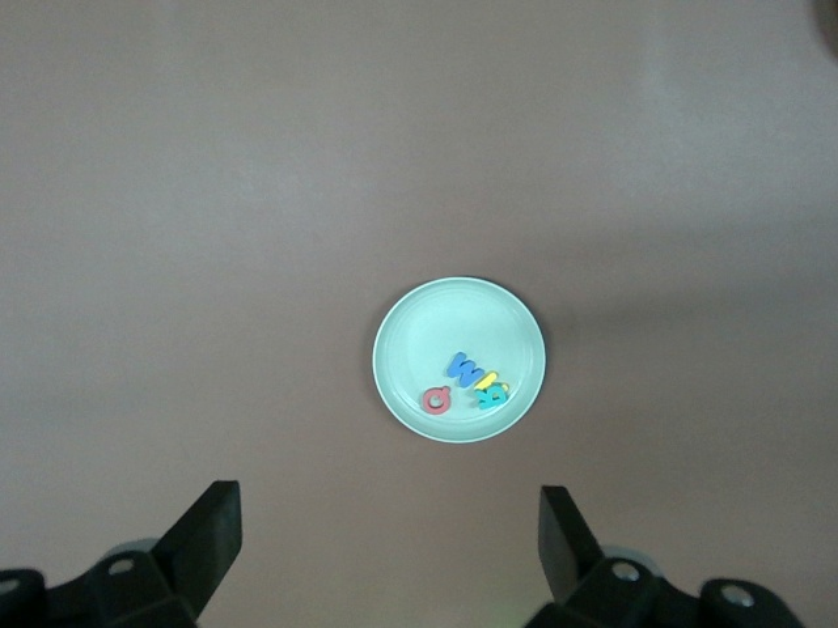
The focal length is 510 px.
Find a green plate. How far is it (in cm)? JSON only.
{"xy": [419, 340], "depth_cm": 60.6}
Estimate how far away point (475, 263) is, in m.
0.590
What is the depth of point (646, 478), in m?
0.641
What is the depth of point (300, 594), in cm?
67.7
